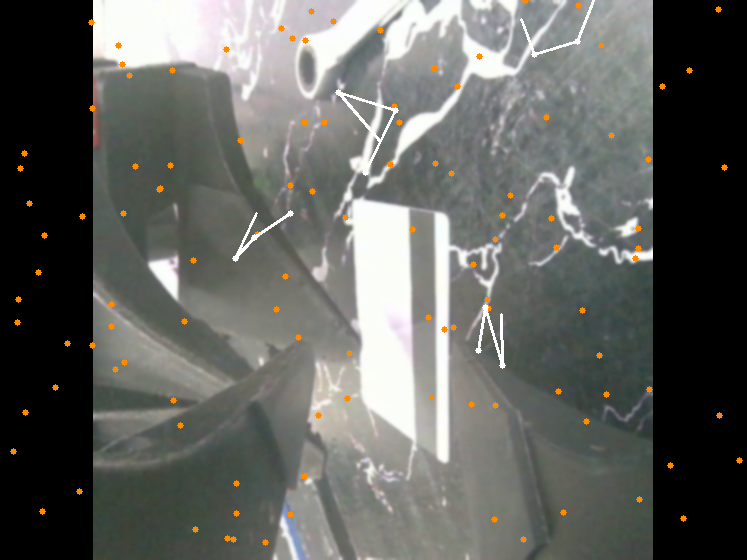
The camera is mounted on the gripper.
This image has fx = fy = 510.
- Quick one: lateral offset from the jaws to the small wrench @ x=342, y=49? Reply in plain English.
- Seen from the wrist camera, the small wrench @ x=342, y=49 is offset from the fingertips by 1.2 cm to the left.
